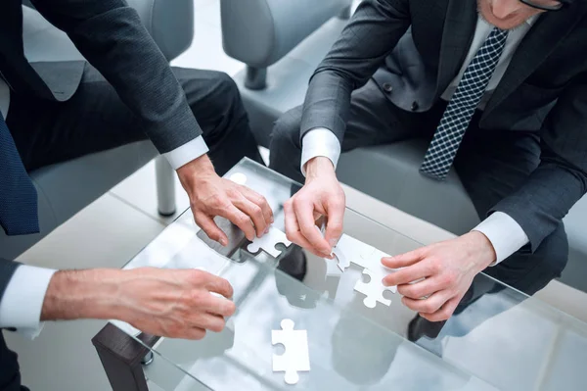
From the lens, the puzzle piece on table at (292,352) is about 4.6 feet away.
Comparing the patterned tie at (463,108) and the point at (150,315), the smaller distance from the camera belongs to the point at (150,315).
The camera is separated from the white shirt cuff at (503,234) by 4.9 feet.
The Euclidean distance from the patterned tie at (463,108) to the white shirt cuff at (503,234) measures 1.0 feet.
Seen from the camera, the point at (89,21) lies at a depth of 4.9 feet.
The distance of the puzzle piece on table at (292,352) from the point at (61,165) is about 2.0 feet.
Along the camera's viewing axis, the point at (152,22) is 5.8 feet out.
